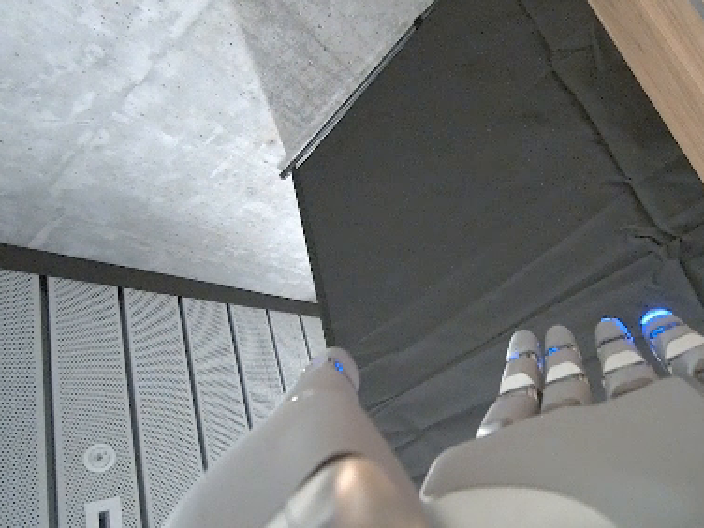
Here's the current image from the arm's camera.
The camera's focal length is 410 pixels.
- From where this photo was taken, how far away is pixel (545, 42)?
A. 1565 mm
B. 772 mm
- B.
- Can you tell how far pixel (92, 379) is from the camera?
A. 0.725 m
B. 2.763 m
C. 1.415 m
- C.
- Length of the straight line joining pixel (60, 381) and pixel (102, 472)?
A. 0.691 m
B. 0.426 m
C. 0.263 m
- C.
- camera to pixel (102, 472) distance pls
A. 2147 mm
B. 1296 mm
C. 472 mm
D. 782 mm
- B.
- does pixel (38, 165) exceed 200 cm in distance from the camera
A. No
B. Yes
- A.
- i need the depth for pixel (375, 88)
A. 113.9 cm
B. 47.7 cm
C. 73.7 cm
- A.
